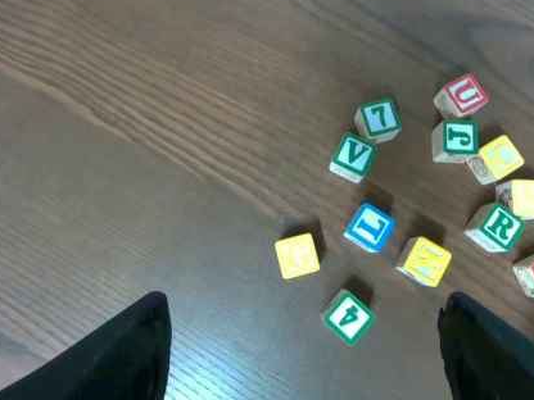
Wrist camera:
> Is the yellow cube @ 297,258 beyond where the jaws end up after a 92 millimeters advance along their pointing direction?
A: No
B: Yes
B
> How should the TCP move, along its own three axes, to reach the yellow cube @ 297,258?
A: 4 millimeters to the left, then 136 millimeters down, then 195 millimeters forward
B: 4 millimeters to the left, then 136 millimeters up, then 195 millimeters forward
A
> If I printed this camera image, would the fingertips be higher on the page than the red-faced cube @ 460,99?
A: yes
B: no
B
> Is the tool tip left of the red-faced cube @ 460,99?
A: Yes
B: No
A
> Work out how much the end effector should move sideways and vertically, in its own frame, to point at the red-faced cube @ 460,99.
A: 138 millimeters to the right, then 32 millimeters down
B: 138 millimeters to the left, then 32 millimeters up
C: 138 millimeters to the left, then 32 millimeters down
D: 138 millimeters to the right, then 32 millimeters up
A
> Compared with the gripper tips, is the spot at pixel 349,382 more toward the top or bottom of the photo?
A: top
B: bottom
B
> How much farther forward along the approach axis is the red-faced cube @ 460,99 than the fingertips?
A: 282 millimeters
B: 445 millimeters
A
